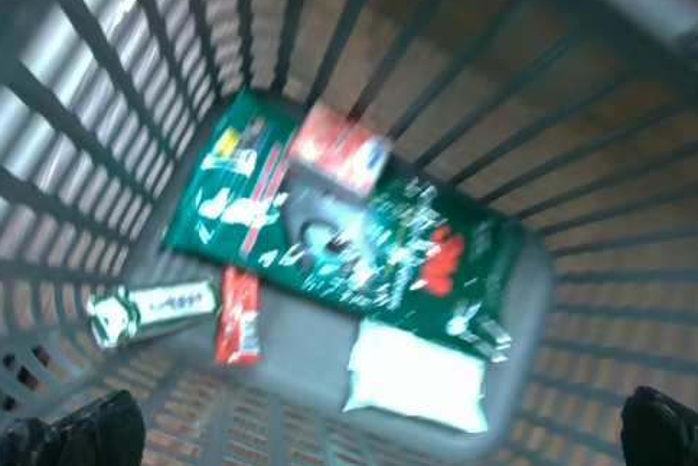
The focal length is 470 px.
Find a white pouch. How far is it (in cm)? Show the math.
Location: (420, 371)
Edge pixels: (414, 415), (427, 341)
Apparent size = sqrt((427 - 414)^2 + (415 - 341)^2) = 75 px
Physical size ≈ 6.4 cm
Depth = focal length * physical size / apparent size = 470 * 6.4 / 75 = 40.1 cm
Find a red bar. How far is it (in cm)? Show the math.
Location: (241, 315)
Edge pixels: (237, 269), (237, 364)
Apparent size = 364 - 269 = 95 px
Physical size ≈ 7.4 cm
Depth = focal length * physical size / apparent size = 470 * 7.4 / 95 = 36.6 cm
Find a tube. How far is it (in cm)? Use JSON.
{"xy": [155, 310], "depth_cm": 31.6}
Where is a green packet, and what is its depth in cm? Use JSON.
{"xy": [356, 235], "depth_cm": 40.0}
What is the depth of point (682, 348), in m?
0.322
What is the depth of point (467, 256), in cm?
43.5
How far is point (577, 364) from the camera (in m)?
0.399
